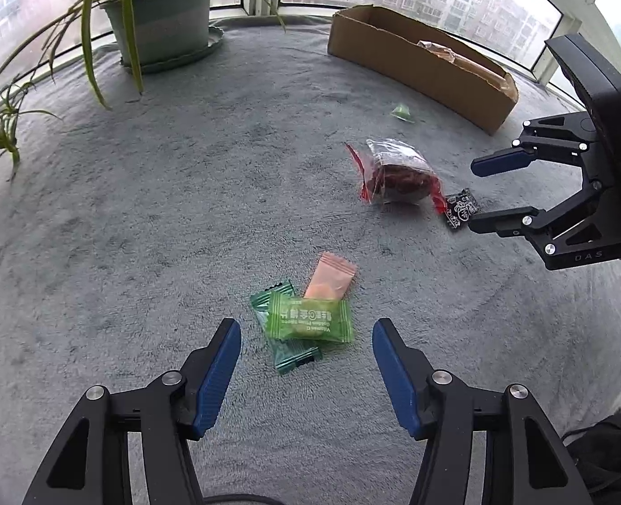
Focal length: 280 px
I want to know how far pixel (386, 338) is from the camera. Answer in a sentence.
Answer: The picture puts pixel (386, 338) at a depth of 3.8 inches.
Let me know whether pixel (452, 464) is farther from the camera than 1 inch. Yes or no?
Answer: yes
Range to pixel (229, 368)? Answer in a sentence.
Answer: The distance from the camera to pixel (229, 368) is 3.7 inches.
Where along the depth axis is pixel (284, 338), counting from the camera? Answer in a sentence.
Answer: From the look of it, pixel (284, 338) is 5.4 inches from the camera.
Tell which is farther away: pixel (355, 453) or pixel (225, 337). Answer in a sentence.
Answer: Between pixel (355, 453) and pixel (225, 337), the greater distance from the camera belongs to pixel (355, 453).
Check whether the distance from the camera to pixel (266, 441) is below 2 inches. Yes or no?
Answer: no
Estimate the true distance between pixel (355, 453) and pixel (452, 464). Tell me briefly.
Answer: Straight-line distance, pixel (355, 453) to pixel (452, 464): 3.9 inches.
